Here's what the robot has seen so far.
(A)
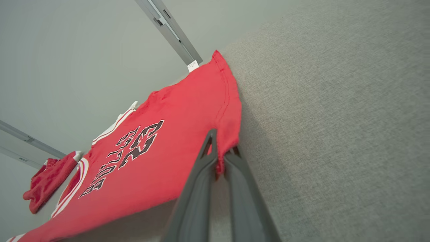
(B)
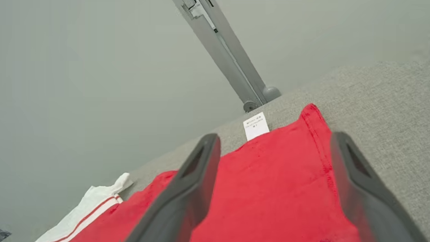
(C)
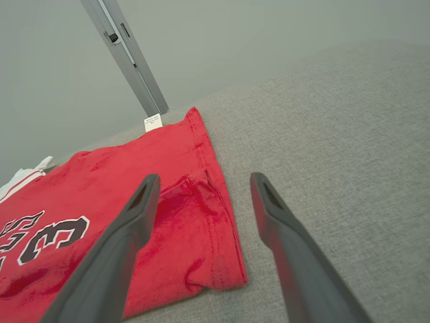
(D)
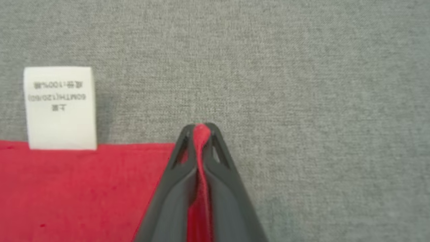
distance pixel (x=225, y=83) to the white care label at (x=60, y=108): 0.070 meters.
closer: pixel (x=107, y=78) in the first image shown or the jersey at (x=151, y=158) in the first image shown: The jersey at (x=151, y=158) in the first image shown.
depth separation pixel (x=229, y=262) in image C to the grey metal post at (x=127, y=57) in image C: 0.336 meters.
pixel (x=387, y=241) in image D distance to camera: 0.097 meters.
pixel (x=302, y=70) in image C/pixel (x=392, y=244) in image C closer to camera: Pixel (x=392, y=244) in image C.
